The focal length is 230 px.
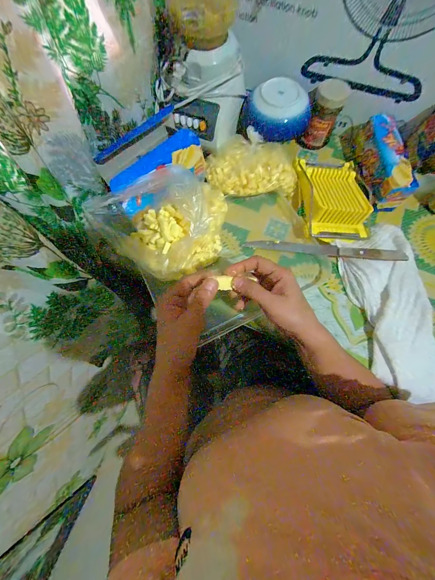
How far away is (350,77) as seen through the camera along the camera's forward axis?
1.384 feet

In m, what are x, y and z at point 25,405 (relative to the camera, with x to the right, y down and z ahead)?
(-0.350, 0.210, 0.414)

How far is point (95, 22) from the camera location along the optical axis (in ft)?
0.923

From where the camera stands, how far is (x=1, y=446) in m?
0.395

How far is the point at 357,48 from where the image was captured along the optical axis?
38.7 centimetres

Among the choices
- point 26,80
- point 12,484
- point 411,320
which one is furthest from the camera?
point 12,484

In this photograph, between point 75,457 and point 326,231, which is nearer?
point 326,231

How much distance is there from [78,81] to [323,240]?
0.431 meters

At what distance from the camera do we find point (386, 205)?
435 mm

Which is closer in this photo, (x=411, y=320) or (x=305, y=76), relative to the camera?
(x=411, y=320)

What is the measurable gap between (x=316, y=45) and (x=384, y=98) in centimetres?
16.3

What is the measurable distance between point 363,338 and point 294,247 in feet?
0.632

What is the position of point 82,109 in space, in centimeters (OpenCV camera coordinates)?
(-18.6, -24.9, 31.3)

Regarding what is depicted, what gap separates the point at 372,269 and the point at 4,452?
72.9 centimetres

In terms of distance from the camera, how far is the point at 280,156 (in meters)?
0.434

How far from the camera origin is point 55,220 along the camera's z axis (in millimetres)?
291

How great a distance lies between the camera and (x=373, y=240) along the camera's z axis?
42.0 centimetres

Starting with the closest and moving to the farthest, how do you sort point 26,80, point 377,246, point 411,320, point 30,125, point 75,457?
point 26,80 → point 30,125 → point 411,320 → point 377,246 → point 75,457

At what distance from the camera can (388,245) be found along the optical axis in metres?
0.407

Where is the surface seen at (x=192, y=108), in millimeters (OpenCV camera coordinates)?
(-47, -343, 430)

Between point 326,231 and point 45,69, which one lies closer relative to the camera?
point 45,69

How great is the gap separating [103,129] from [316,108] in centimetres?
39.5
